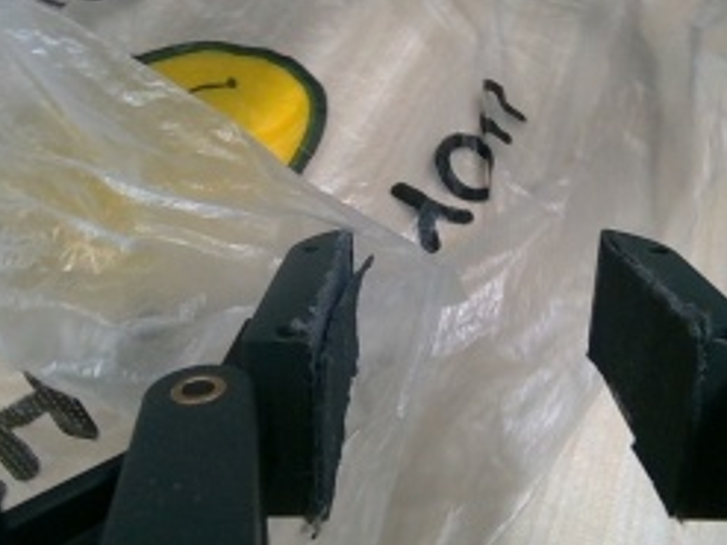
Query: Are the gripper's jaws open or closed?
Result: Open
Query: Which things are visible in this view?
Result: Two dark gripper jaws, crumpled translucent plastic, a yellow rounded shape with a dark outline, and black lettering are visible.
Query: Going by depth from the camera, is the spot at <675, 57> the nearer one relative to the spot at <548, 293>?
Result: No.
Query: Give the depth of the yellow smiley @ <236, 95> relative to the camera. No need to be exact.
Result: 228mm from the camera.
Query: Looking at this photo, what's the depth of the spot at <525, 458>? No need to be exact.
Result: The depth is 161mm.
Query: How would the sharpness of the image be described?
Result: Slightly soft and grainy
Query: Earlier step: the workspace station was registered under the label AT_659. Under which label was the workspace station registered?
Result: AT_659
